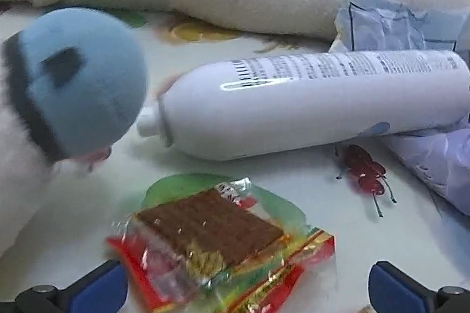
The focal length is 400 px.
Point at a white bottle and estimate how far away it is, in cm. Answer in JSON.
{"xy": [227, 110], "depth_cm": 21.1}
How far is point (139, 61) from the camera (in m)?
0.149
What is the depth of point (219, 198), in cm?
22.2
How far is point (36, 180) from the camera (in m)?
0.134
